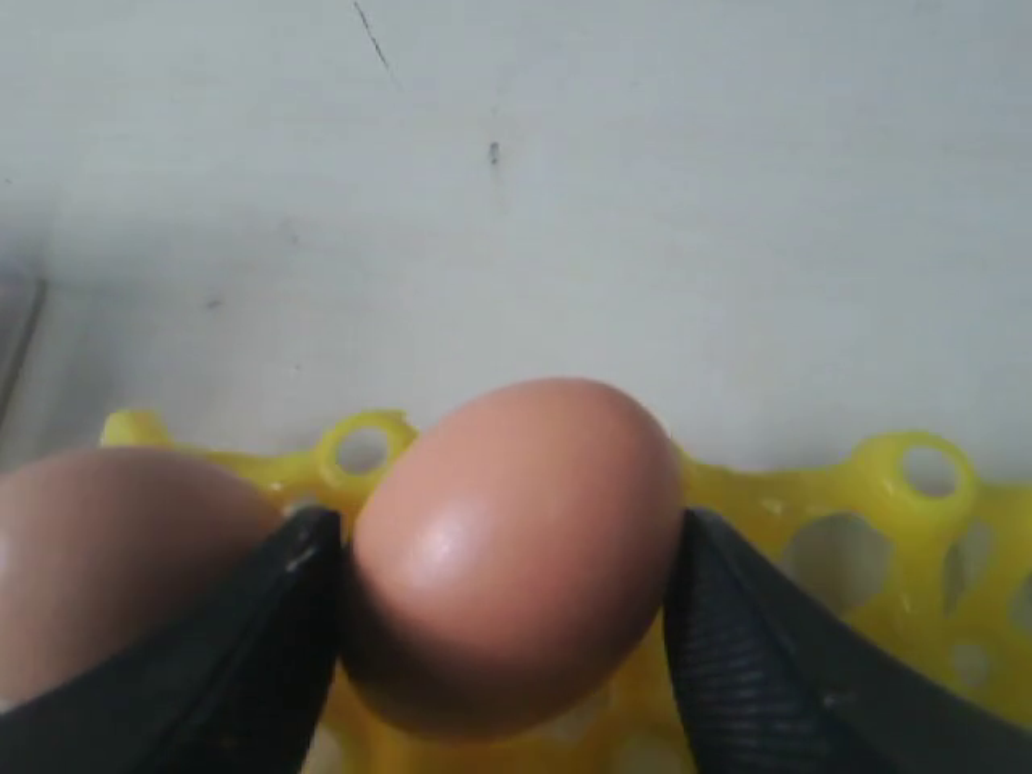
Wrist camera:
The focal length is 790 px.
Query: what depth is the brown egg located at (513,547) at
Result: The camera is 0.090 meters from the brown egg located at (513,547).
Query: For a two-finger grasp, how wide is the brown egg located at (513,547)?
Result: That'd be about 0.039 meters.
